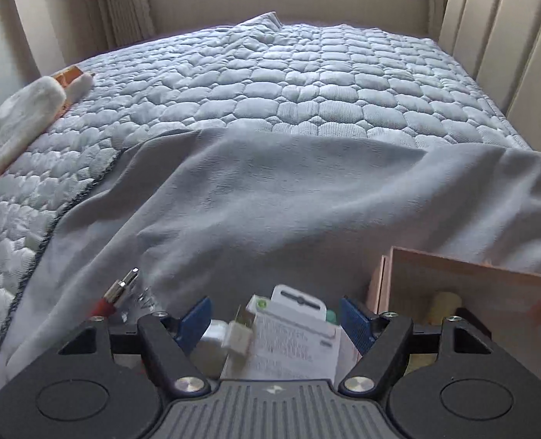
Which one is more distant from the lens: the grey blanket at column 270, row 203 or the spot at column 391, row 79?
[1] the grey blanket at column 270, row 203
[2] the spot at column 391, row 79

2

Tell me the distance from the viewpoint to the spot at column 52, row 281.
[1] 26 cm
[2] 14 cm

1

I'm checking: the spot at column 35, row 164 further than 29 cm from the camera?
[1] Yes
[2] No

1

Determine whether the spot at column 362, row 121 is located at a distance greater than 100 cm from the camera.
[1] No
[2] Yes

1

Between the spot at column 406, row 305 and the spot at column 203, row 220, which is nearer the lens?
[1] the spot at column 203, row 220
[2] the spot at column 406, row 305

2

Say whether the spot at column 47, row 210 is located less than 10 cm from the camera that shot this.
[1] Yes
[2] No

2

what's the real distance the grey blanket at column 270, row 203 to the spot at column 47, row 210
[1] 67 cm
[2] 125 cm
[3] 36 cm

3

